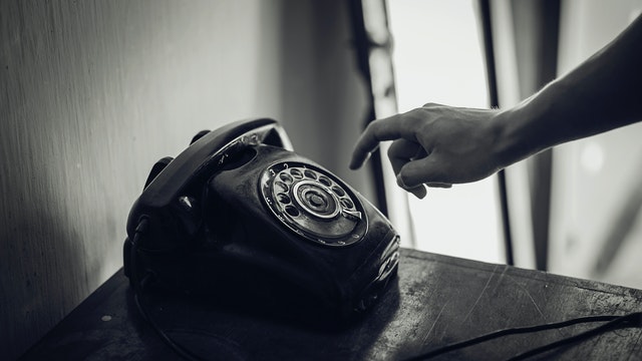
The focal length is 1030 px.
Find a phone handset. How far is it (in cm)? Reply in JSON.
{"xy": [192, 178], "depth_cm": 96.7}
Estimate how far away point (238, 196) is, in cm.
97.9
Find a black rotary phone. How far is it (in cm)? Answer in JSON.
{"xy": [259, 227], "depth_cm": 96.0}
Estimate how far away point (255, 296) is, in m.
0.973
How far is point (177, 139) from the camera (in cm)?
119.8
